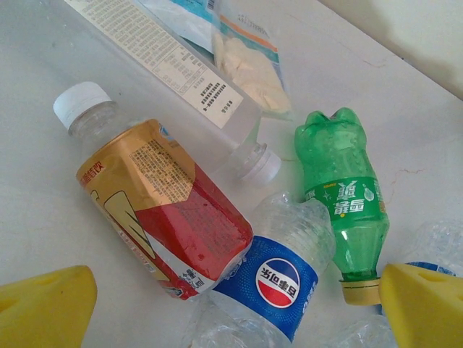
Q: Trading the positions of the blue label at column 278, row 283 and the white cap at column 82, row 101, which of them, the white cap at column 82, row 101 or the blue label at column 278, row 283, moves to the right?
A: the white cap
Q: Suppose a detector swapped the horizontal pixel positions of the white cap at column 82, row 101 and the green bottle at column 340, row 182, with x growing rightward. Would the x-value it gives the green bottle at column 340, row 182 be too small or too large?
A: too small
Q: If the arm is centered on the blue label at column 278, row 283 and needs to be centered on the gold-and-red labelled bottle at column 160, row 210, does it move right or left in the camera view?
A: left
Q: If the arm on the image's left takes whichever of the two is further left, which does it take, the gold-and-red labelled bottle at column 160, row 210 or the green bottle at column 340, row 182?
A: the gold-and-red labelled bottle
